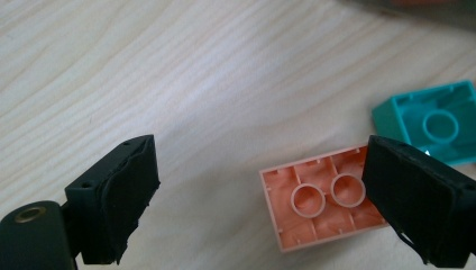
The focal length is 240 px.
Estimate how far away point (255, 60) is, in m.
0.13
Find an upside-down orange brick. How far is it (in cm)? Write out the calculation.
Pixel: (320, 205)
Opposite edges: (269, 212), (363, 188)
Span in the image = √((363 − 269)² + (212 − 188)²) = 97 px
Physical span ≈ 3.9 cm
Depth = focal length × physical span / span in the image = 240 × 3.9 / 97 = 9.6 cm
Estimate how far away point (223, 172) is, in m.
0.12
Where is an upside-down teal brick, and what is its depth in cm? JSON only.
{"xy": [436, 120], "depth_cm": 9.9}
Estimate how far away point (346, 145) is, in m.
0.12
